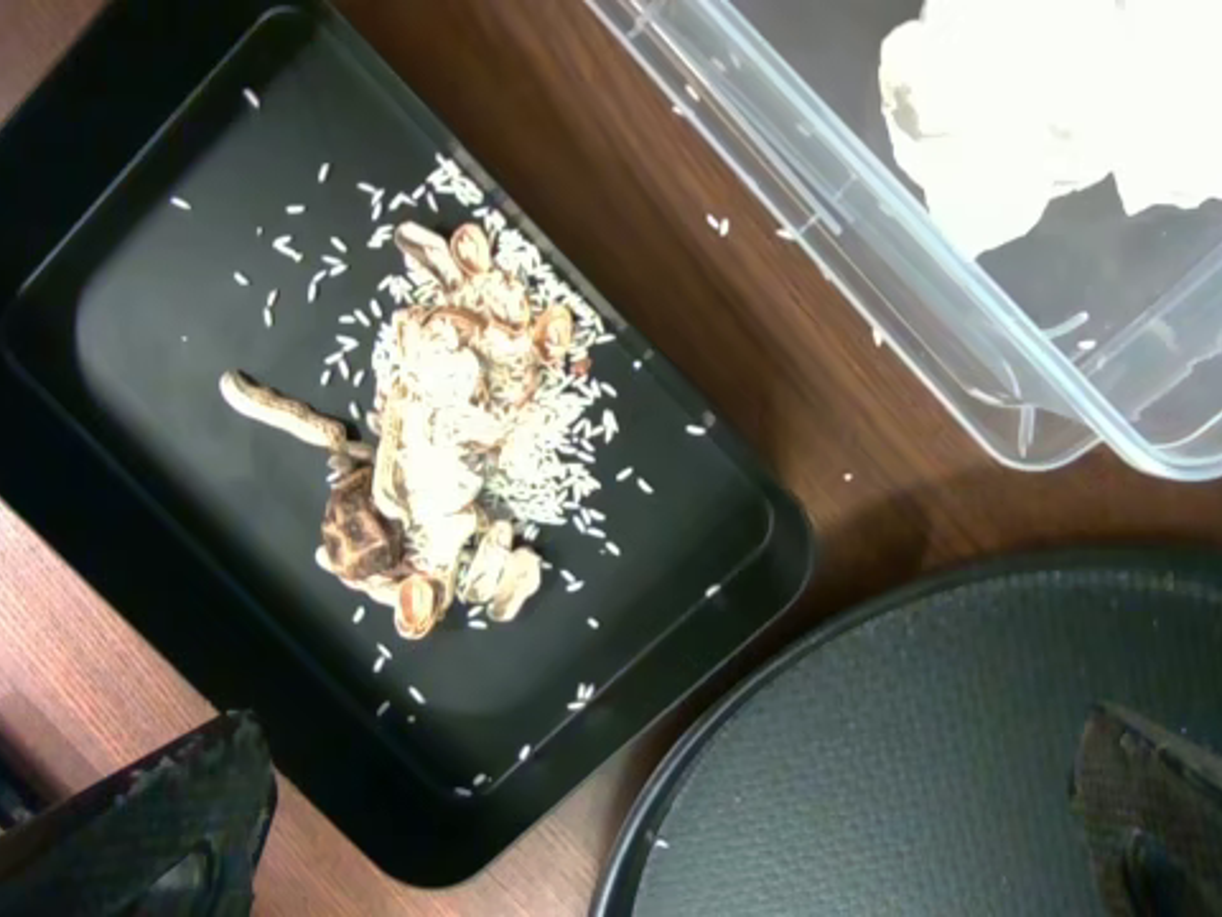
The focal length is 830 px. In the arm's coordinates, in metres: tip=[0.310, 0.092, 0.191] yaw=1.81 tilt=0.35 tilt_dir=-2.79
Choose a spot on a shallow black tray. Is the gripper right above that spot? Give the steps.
Shallow black tray: at (62, 317)
Spot straight below the gripper: (700, 494)
Offset right in the picture ≈ -0.228 m
Offset up in the picture ≈ 0.060 m
Picture right, in the arm's axes = (cos(yaw), sin(yaw)) = (cos(1.81), sin(1.81)) = (-0.237, 0.972)
Picture up, in the arm's axes = (-sin(yaw), cos(yaw)) = (-0.972, -0.237)
Move = offset right · picture right + offset up · picture up = -0.228 · (-0.237, 0.972) + 0.060 · (-0.972, -0.237) = (-0.004, -0.236) m
Goal = tip + move = (0.310, 0.092) + (-0.004, -0.236) = (0.306, -0.144) m
Distance to move = √((-0.004)² + (-0.236)²) = 0.236 m
Lined up (within 0.02 m)? 0.236 ≥ 0.02, so no
